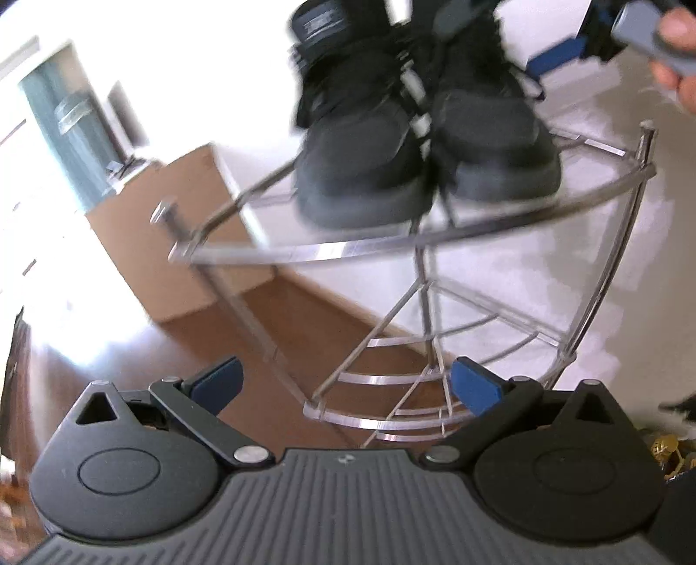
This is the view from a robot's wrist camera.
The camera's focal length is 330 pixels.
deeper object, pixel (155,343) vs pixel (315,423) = pixel (155,343)
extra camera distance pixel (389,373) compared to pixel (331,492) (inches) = 38.8
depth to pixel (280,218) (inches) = 45.5
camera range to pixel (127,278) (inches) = 51.6
